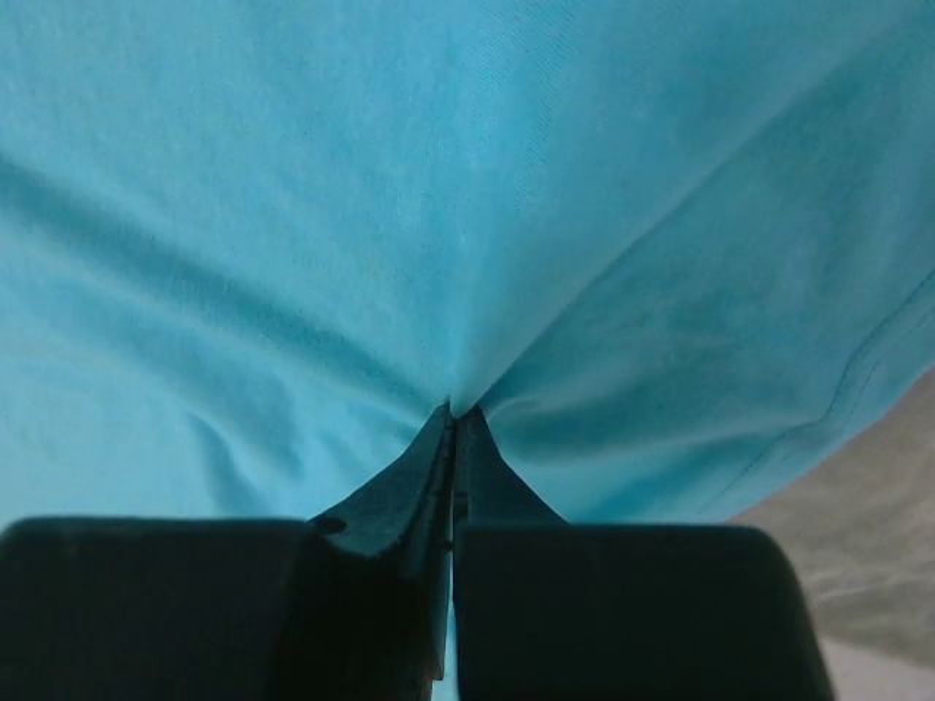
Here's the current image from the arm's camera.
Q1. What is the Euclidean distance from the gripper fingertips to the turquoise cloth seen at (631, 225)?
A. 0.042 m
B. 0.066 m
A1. B

